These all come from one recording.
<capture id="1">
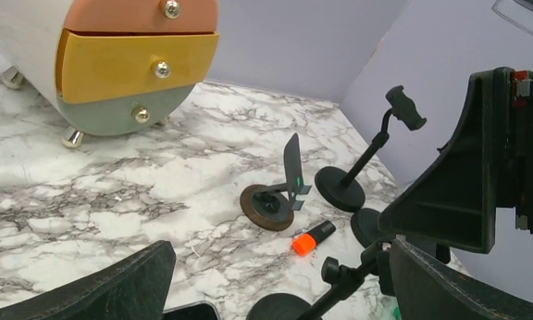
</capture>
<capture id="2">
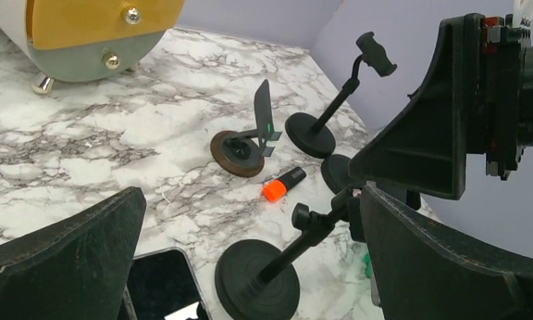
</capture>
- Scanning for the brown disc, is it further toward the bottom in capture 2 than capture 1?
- No.
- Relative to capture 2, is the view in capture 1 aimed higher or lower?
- Higher.
